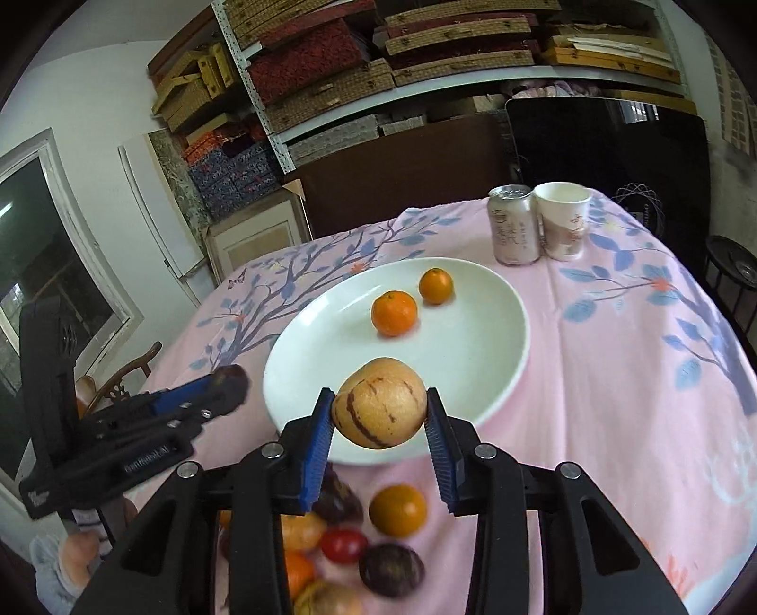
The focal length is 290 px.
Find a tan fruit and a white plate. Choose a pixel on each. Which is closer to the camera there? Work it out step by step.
Tan fruit: at (379, 404), depth ≈ 10.5 cm
White plate: at (466, 347), depth ≈ 26.1 cm
Comparison: 10.5 < 26.1
Closer to the camera: tan fruit
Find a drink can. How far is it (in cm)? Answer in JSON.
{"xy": [511, 206], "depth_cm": 29.1}
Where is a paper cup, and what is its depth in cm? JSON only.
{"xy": [563, 204], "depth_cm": 25.2}
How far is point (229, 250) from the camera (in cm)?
131.1
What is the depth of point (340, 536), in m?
0.148
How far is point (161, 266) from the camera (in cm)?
113.5
